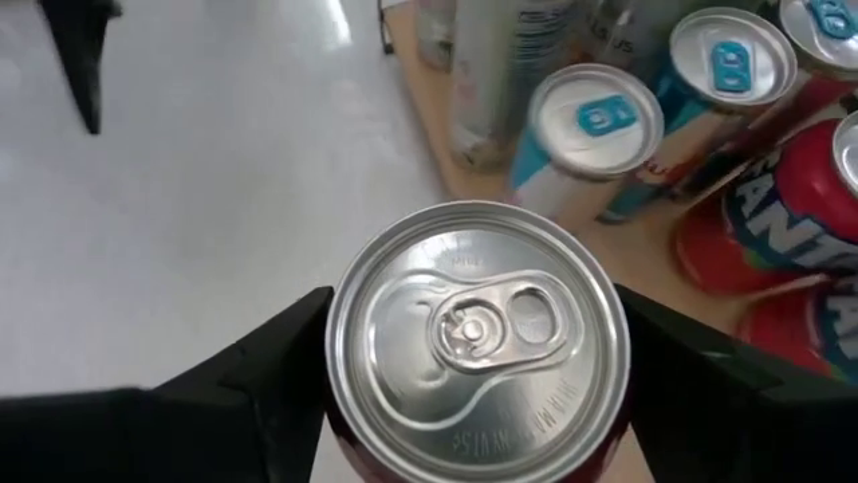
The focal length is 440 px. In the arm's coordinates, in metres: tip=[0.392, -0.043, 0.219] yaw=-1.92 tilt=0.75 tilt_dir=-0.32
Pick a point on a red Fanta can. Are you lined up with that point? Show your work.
Red Fanta can: pixel (767, 234)
Spot straight below the gripper: (468, 316)
Gap right in the picture ≈ 0.154 m
Gap up in the picture ≈ 0.060 m
Picture right, in the arm's axes = (cos(yaw), sin(yaw)) = (cos(-1.92), sin(-1.92)) = (-0.342, -0.940)
Picture up, in the arm's axes = (-sin(yaw), cos(yaw)) = (0.940, -0.342)
Move = gap right × picture right + gap up × picture up = 0.154 × (-0.342, -0.940) + 0.060 × (0.940, -0.342) = (0.004, -0.165) m
New position = tip + move = (0.392, -0.043) + (0.004, -0.165) = (0.396, -0.208) m
Distance to move = √(0.004² + (-0.165)²) = 0.165 m
Lined up (within 0.02 m)? 0.165 ≥ 0.02, so no
